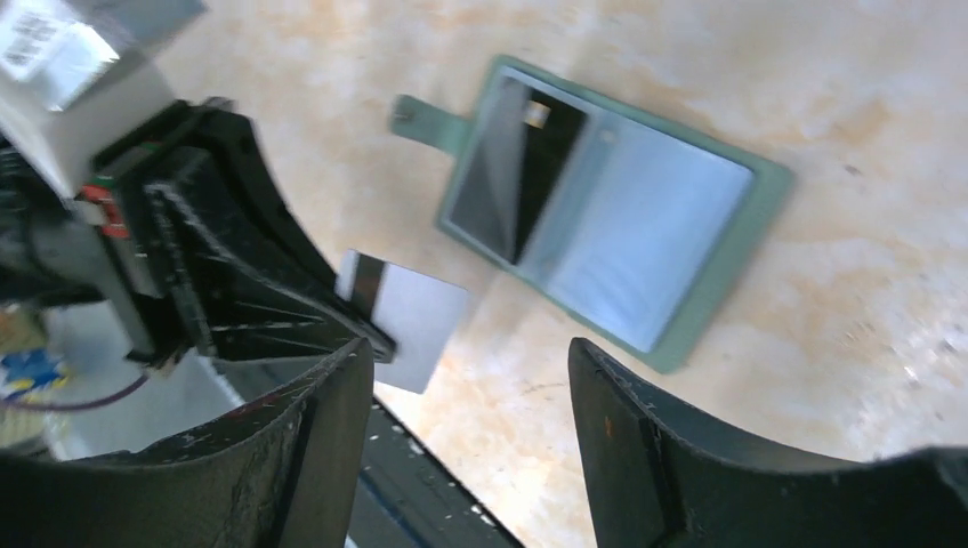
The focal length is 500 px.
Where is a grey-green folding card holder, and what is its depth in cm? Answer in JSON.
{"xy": [606, 202], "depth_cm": 23.8}
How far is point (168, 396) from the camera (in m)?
0.536
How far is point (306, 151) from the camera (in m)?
0.366
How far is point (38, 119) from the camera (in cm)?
14.2
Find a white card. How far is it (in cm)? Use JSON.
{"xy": [411, 303], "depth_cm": 21.7}
